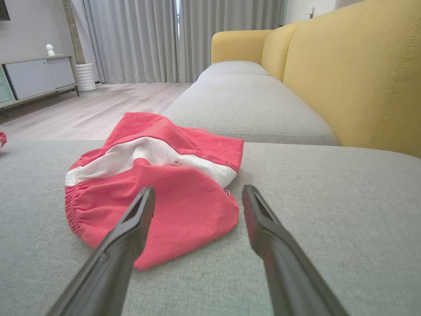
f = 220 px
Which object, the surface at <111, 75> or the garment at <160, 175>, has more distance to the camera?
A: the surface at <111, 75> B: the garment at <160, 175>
A
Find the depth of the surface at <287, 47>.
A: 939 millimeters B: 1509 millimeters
B
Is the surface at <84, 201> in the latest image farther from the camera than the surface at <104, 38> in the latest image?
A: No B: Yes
A
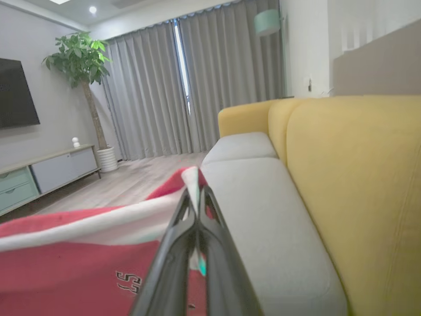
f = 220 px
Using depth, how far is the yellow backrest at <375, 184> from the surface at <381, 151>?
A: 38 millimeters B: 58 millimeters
B
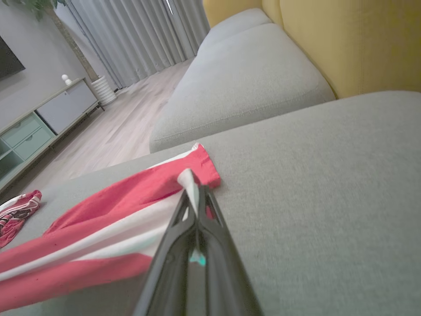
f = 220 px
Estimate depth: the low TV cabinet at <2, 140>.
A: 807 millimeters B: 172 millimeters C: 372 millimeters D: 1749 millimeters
D
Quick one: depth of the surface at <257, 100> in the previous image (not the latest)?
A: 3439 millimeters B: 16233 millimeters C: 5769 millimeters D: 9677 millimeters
A
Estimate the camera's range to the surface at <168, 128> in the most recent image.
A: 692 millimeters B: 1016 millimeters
A
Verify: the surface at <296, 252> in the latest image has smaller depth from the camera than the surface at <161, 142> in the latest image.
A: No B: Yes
B
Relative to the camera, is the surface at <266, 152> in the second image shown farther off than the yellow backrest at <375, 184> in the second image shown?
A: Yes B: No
A
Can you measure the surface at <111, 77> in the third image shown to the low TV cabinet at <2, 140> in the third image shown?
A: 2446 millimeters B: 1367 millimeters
A
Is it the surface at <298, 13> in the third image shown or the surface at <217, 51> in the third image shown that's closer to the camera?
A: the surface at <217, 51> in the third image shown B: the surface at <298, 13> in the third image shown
B
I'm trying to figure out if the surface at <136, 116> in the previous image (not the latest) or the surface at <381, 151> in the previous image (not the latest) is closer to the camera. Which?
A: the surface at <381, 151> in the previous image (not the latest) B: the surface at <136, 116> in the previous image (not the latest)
A
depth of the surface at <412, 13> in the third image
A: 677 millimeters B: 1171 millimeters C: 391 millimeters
C
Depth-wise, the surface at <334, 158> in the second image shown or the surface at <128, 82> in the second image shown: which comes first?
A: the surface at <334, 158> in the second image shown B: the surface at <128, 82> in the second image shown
A
